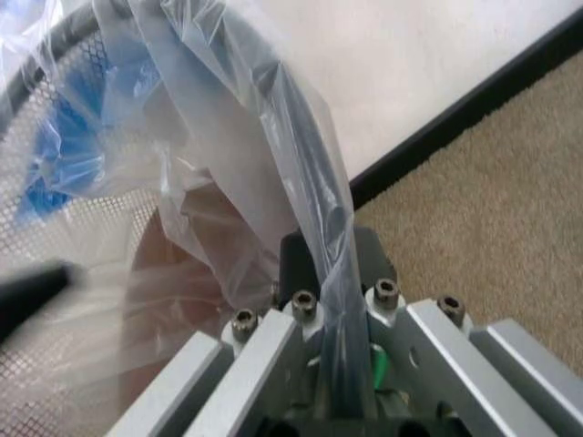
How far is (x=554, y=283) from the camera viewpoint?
33.5 cm

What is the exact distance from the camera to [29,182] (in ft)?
0.534

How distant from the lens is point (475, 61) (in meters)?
0.423

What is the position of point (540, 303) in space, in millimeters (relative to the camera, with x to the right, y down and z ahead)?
(289, 72, 335)

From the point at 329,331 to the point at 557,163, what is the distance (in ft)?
1.501

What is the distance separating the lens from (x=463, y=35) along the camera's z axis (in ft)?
1.308

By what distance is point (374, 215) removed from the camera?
50.7cm

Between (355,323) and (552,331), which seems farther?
(552,331)

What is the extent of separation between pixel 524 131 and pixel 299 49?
340 mm

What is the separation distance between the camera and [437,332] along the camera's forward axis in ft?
0.235

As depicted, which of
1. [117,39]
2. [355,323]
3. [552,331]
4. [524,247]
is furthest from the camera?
[524,247]

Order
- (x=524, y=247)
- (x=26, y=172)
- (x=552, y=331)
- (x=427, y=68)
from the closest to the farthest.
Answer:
(x=26, y=172)
(x=552, y=331)
(x=524, y=247)
(x=427, y=68)

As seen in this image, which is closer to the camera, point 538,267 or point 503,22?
point 538,267

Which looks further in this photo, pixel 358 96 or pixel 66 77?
pixel 358 96

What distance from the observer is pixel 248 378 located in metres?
0.066

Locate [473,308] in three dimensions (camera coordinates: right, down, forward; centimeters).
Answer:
(23.4, 8.3, 37.1)

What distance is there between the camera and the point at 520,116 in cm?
43.8

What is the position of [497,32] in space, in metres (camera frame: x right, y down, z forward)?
(0.290, -0.195, 0.405)

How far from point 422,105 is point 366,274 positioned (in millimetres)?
415

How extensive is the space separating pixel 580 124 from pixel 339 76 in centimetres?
32.4

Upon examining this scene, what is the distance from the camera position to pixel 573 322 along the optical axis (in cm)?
31.3

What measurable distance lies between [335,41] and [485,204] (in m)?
0.270

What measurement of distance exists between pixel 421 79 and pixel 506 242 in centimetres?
20.2
